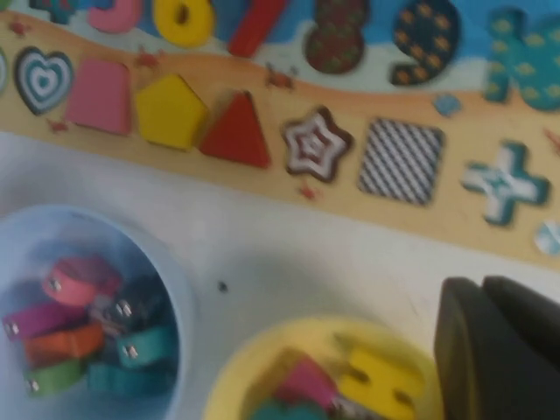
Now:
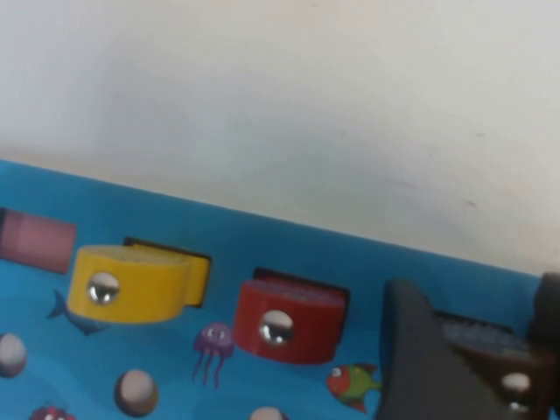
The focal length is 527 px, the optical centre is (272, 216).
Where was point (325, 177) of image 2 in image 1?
out of view
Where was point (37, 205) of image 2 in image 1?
out of view
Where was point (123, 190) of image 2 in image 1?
out of view
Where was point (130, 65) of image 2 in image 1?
out of view
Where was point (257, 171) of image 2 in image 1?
out of view
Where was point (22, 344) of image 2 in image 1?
out of view
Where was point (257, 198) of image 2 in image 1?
out of view
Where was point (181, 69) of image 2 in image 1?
out of view
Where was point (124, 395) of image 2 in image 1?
out of view
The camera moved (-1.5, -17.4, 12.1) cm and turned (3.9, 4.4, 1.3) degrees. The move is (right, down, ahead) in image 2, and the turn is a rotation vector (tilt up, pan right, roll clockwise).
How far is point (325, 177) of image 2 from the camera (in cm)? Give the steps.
Same point in image 1: out of view, so can't triangulate
Depth ≈ 14.4 cm
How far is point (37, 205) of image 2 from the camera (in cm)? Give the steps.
Same point in image 1: out of view, so can't triangulate
Depth ≈ 15.5 cm
